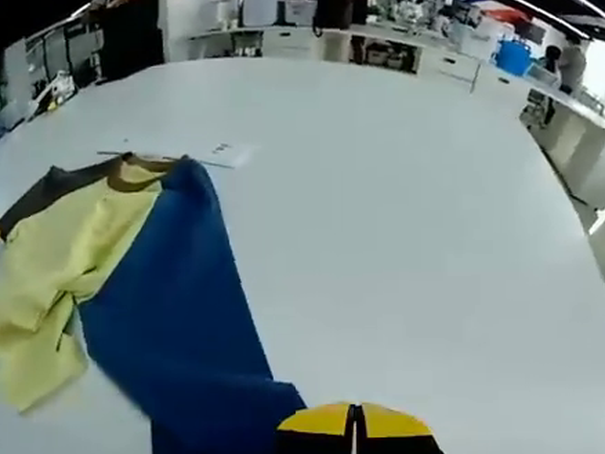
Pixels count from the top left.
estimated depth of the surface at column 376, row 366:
5.9in
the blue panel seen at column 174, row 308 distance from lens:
6.9in
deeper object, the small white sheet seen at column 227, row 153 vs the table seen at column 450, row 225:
the small white sheet
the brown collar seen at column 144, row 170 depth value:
12.8in
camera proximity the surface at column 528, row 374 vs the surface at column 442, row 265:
the surface at column 528, row 374
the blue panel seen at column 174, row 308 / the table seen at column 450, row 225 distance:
9.2in
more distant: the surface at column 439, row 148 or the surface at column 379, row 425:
the surface at column 439, row 148
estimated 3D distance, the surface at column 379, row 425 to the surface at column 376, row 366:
3.0in
